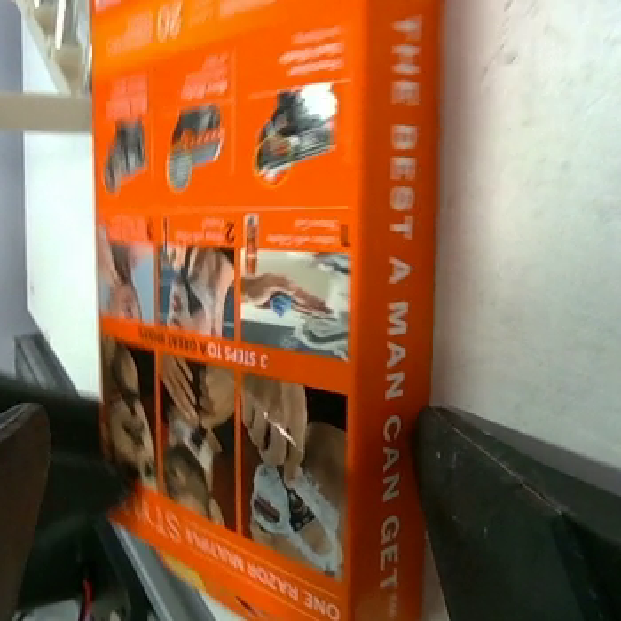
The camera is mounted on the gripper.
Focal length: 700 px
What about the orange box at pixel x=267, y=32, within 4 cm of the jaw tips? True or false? False.
